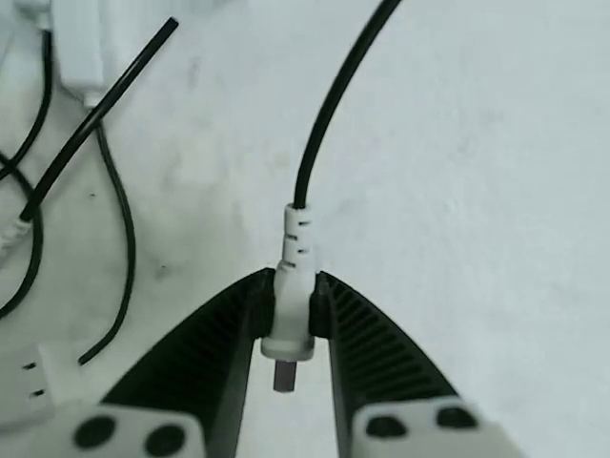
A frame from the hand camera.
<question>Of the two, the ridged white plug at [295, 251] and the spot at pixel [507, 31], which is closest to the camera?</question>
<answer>the ridged white plug at [295, 251]</answer>
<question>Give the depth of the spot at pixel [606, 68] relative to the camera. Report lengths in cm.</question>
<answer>21.8cm</answer>
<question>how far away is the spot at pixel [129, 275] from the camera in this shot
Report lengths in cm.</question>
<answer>20.3cm</answer>
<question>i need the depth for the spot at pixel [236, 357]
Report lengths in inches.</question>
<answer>3.9in</answer>
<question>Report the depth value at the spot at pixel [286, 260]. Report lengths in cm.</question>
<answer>13.2cm</answer>
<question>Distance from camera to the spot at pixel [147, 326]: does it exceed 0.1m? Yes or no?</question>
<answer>yes</answer>
